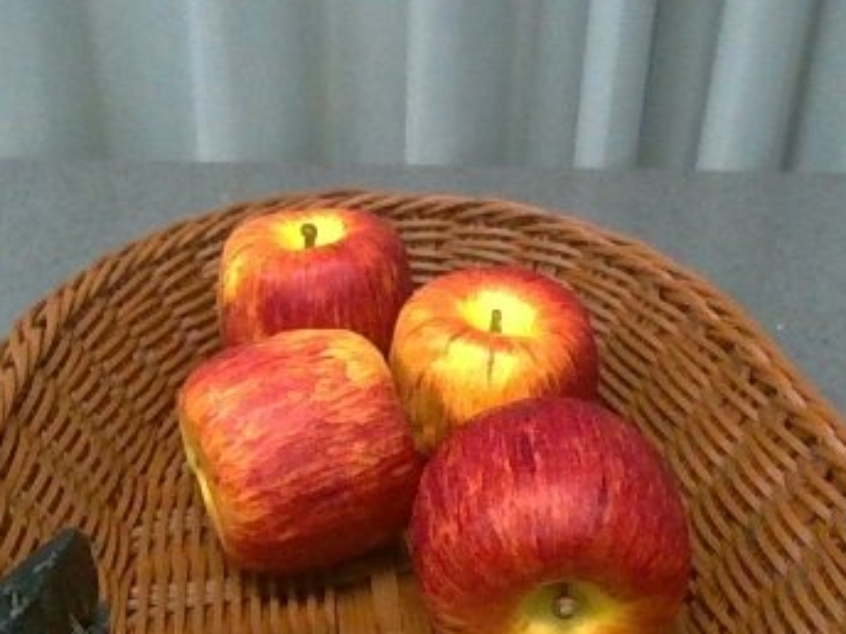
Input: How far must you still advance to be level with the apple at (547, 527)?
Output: 92 millimetres
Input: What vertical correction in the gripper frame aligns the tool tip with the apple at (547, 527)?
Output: down by 79 millimetres
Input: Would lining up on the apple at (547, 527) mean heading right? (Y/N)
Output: Y
